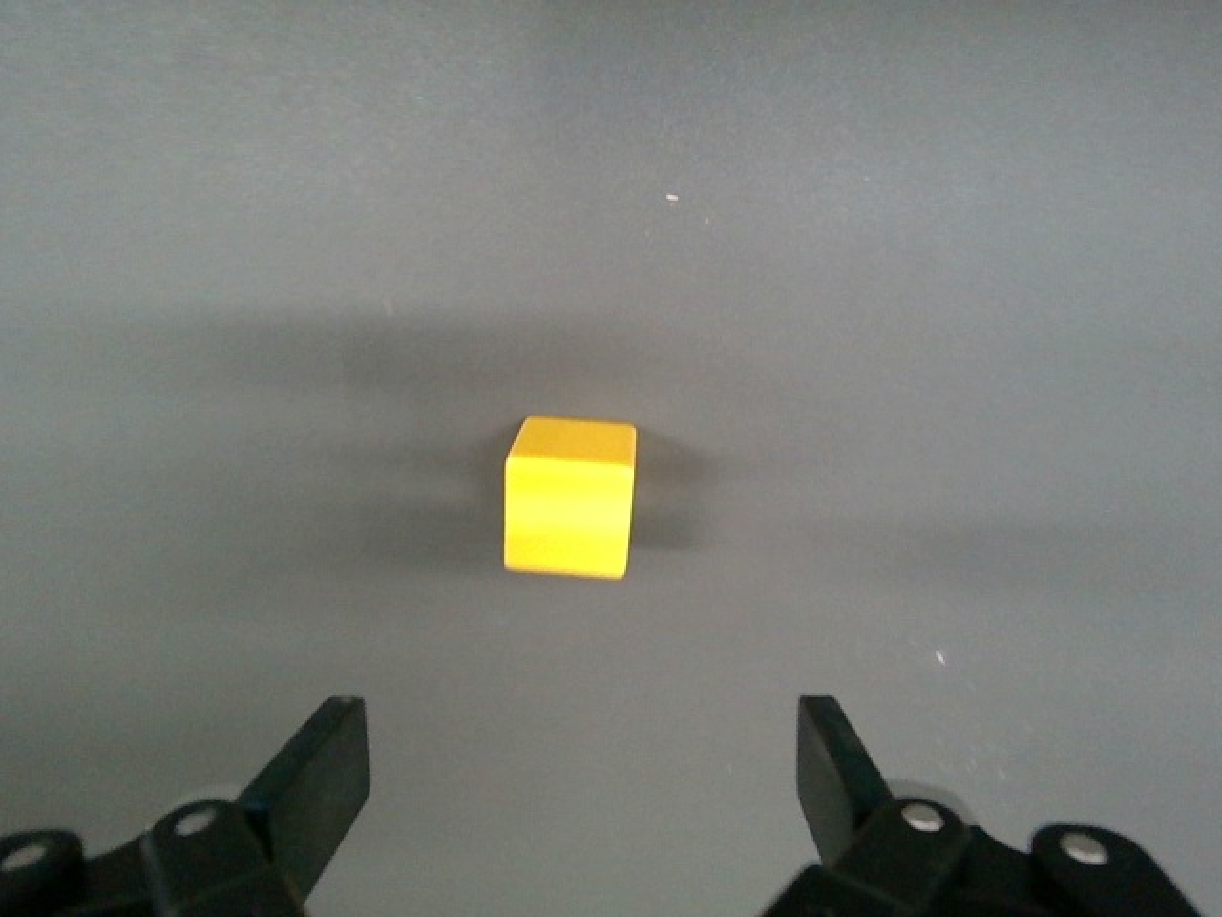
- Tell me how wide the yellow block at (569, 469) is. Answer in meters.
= 0.047
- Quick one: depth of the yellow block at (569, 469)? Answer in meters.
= 0.271
